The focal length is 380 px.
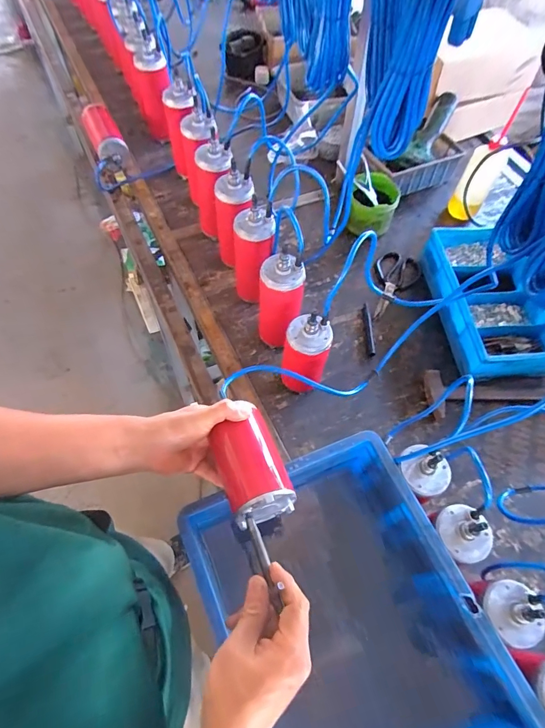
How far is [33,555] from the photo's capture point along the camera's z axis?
0.262 m

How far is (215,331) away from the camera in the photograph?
31.39 inches

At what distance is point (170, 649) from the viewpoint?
1.259ft

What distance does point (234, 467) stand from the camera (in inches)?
18.17

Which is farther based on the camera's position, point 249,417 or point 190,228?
point 190,228

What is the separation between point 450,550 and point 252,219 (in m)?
0.600

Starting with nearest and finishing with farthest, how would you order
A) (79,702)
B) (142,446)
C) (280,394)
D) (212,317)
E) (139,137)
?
(79,702) → (142,446) → (280,394) → (212,317) → (139,137)

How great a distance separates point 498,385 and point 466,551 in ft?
1.311

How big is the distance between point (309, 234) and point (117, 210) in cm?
45.5

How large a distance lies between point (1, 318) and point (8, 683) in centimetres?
199.5

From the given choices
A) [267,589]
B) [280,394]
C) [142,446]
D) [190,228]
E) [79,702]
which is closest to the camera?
[79,702]

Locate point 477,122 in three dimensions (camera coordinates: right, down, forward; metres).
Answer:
(0.566, -0.643, 1.155)

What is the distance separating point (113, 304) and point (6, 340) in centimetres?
52.2

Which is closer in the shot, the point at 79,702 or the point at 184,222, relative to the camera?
the point at 79,702

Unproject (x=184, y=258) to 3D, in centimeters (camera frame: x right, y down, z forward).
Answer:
(-19.4, -22.1, 88.8)

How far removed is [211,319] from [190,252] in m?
0.196

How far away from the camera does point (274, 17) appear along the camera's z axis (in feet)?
4.119

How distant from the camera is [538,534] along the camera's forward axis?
589 millimetres

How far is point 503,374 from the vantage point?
719 millimetres

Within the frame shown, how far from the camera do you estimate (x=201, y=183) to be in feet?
3.428

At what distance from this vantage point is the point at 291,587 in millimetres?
321

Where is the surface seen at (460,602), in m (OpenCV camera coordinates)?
(0.226, 0.289, 0.414)

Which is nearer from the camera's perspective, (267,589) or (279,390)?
(267,589)
